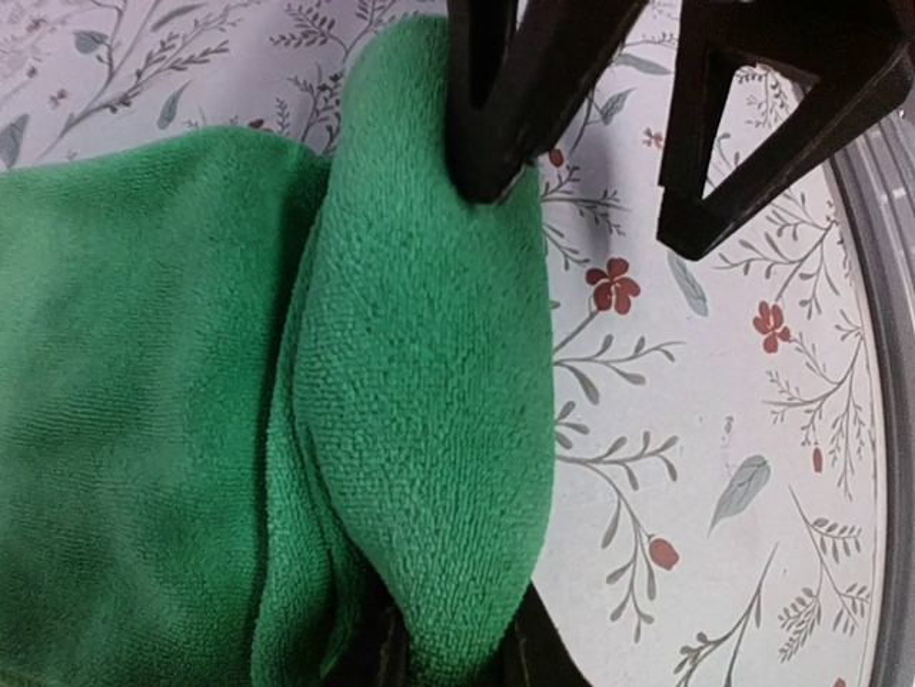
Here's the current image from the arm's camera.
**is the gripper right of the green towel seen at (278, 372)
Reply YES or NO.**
YES.

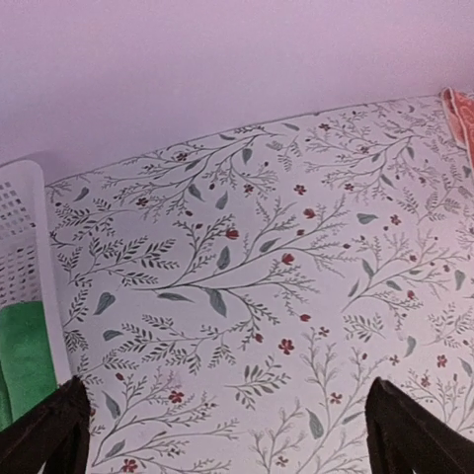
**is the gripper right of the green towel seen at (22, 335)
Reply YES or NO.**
YES.

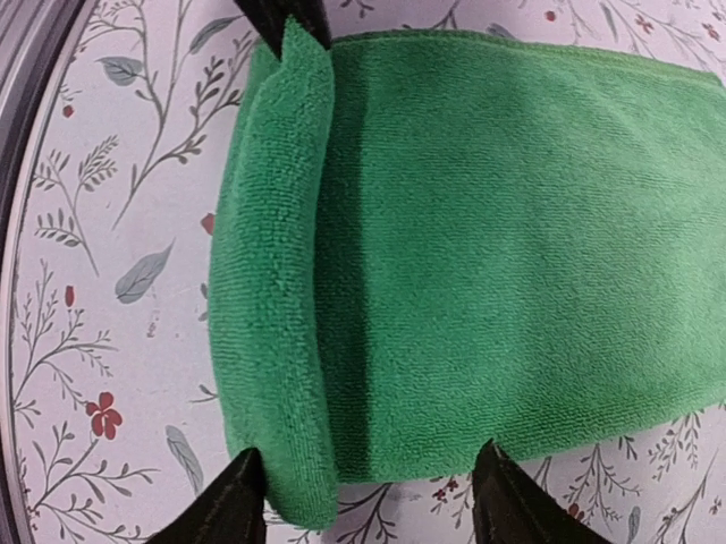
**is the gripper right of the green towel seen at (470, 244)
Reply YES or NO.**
NO.

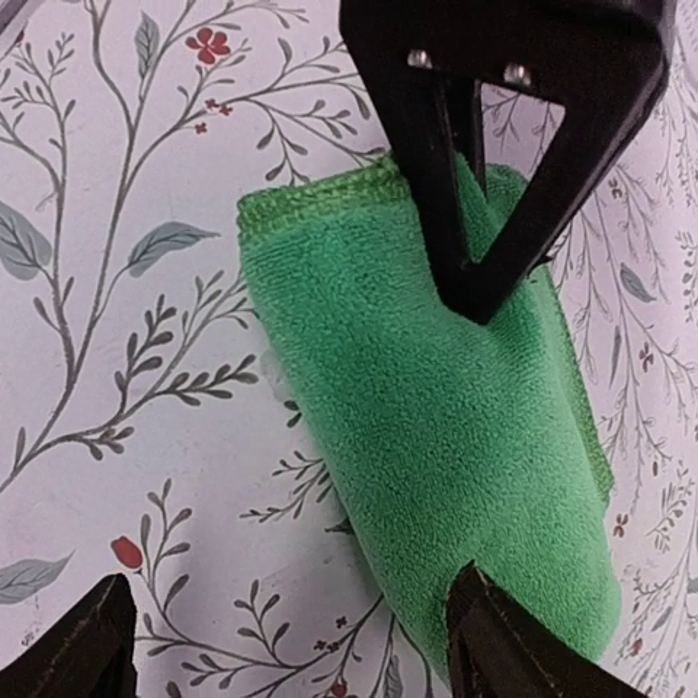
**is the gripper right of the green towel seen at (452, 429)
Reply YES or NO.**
NO.

